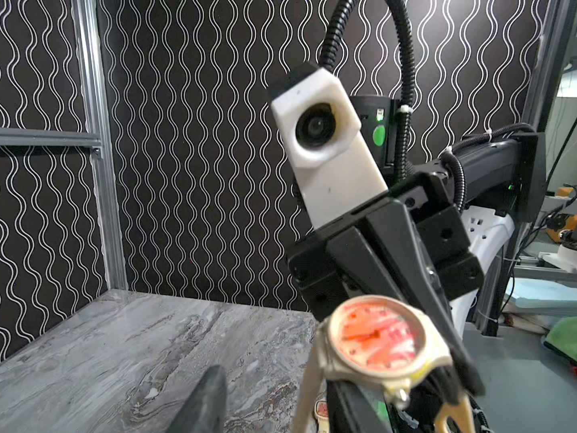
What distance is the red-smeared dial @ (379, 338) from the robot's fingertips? My estimate: 3.8 cm.
